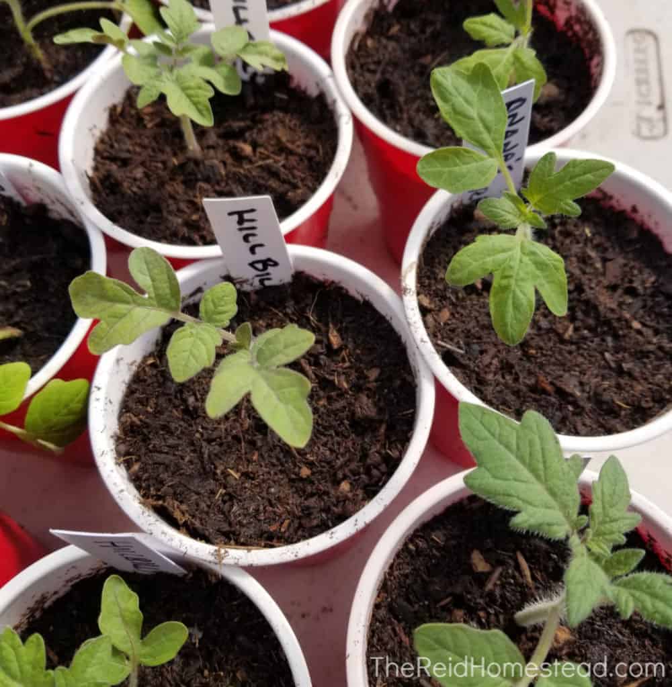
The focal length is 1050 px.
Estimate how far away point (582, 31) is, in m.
0.364
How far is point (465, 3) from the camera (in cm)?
38.6
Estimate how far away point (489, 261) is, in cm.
26.2
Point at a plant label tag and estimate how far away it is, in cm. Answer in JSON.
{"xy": [122, 551], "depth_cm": 27.9}
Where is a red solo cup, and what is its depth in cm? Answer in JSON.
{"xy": [115, 92], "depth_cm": 35.6}
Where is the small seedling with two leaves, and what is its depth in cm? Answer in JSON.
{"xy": [507, 210], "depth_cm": 27.4}
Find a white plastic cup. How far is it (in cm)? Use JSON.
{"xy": [133, 352], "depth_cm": 31.3}
